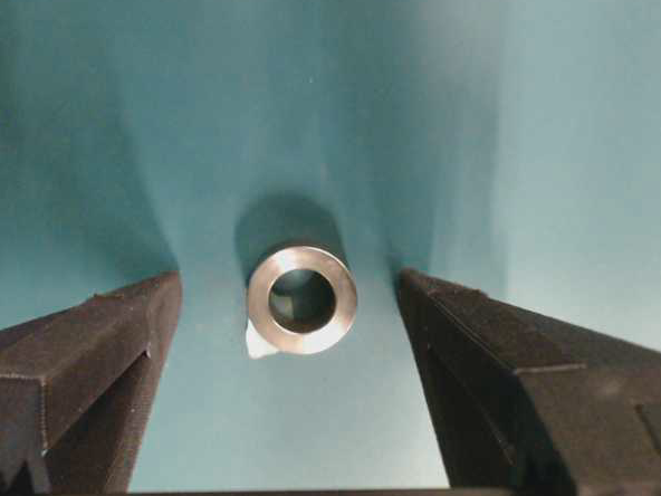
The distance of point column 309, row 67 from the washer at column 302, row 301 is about 0.052 m.
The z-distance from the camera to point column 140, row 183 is 0.154 m.
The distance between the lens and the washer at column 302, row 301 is 0.163 m.
